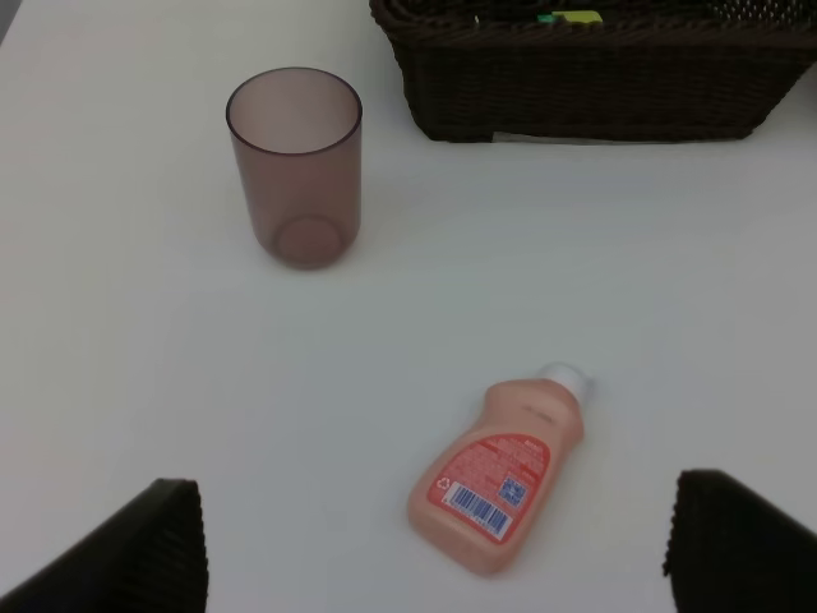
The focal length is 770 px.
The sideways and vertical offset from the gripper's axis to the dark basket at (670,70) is 154 mm right and 24 mm up.
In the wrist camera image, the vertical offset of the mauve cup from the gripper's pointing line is 4 mm up.
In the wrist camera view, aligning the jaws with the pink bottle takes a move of 27 mm right and 143 mm down.
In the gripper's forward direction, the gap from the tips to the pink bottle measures 190 mm.
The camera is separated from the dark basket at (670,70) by 474 mm.
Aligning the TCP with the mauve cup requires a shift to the left.
